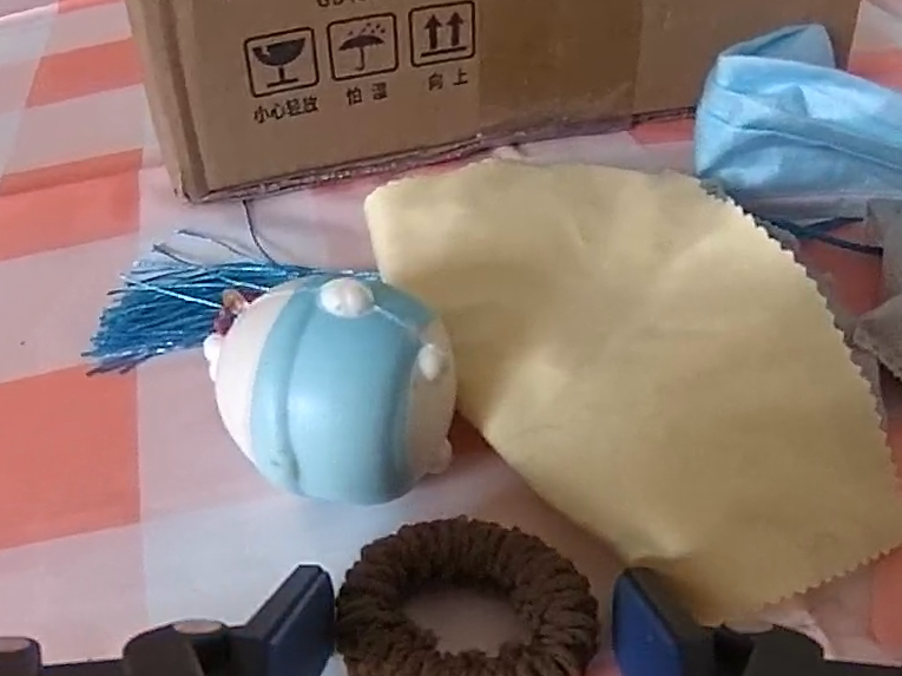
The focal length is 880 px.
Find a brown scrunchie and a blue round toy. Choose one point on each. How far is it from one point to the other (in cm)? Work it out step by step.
Brown scrunchie: at (465, 623), depth ≈ 15.3 cm
Blue round toy: at (335, 400), depth ≈ 15.4 cm
Offset across the image ≈ 4.6 cm
Depth offset = 15.4 - 15.3 = 0.1 cm
Straight-line distance = sqrt(offset across the image^2 + depth offset^2) = sqrt(4.6^2 + 0.1^2) = 4.6 cm
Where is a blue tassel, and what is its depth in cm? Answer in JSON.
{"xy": [156, 300], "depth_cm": 22.5}
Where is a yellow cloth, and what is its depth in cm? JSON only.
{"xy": [663, 388], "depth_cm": 16.8}
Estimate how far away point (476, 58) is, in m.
0.253
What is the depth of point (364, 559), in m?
0.157
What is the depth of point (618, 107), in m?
0.284
